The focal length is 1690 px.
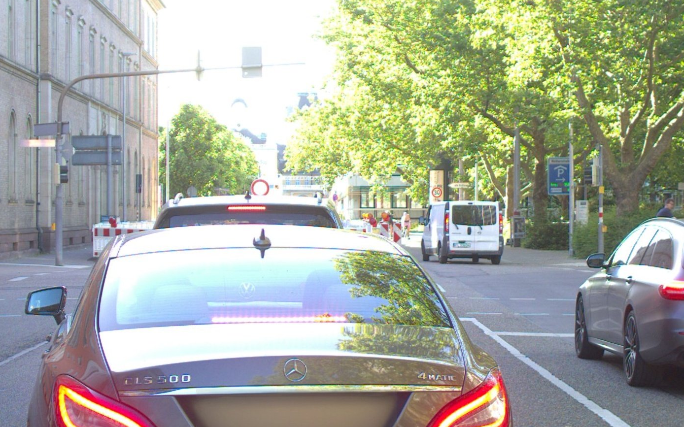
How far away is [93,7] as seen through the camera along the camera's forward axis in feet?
211

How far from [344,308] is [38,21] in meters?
48.7

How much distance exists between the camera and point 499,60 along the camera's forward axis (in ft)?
214

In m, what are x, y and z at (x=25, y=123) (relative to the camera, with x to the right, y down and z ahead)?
(-9.87, -2.80, 52.63)

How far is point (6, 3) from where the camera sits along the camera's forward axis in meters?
49.5

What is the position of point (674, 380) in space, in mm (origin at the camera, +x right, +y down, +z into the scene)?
(2846, 1422, 14455)

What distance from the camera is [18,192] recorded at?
50.2 metres

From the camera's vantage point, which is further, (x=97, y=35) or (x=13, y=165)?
(x=97, y=35)

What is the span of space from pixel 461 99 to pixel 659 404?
6555cm

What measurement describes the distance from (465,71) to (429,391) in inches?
2386

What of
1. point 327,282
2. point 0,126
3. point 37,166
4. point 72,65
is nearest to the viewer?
point 327,282

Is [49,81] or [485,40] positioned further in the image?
[485,40]

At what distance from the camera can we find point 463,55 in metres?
66.7

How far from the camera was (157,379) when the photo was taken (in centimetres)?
571

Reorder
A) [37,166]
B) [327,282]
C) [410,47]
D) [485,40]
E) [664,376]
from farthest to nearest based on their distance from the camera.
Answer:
1. [410,47]
2. [485,40]
3. [37,166]
4. [664,376]
5. [327,282]

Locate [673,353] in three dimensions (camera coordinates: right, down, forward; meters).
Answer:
(2.73, 1.14, 13.89)

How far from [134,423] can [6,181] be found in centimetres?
4502

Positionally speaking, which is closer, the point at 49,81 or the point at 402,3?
the point at 49,81

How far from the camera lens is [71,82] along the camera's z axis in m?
58.5

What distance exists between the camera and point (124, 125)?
73.4m

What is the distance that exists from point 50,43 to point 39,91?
2710mm

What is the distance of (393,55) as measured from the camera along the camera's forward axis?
7300 centimetres

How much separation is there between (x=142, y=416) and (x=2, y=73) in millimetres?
40024
